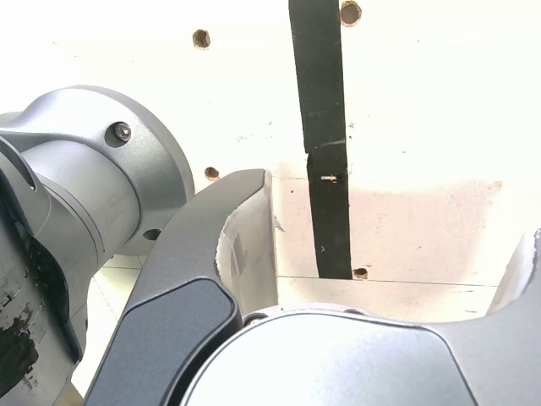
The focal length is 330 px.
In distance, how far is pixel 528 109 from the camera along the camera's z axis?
13.3 centimetres

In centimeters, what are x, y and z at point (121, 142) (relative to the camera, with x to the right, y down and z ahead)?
(-7.3, -3.0, 16.3)

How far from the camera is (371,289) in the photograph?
20.0cm

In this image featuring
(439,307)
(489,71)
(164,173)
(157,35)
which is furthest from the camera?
(439,307)

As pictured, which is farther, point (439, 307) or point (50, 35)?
point (439, 307)

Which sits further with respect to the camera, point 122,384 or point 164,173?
point 164,173

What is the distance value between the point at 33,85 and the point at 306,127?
149 mm

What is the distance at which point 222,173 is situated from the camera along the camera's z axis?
7.08 inches

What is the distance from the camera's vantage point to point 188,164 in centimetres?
18.1

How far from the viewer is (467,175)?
152 mm

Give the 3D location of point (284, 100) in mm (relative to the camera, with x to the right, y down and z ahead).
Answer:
(8, -48, 152)

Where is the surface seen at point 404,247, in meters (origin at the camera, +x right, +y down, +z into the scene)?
(0.074, 0.024, 0.179)

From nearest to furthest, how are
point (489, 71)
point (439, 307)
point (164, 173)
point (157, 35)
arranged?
point (489, 71) < point (157, 35) < point (164, 173) < point (439, 307)

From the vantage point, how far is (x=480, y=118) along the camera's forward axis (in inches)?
5.45

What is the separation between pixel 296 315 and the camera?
61 millimetres

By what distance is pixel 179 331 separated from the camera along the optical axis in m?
0.06

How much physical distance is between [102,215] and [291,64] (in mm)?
108

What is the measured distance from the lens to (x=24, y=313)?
11.4 cm

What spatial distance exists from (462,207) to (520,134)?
0.04m

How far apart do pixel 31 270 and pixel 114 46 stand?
10.7 centimetres

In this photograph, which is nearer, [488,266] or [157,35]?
[157,35]

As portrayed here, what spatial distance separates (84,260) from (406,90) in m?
0.15

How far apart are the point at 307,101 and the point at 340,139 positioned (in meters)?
0.02
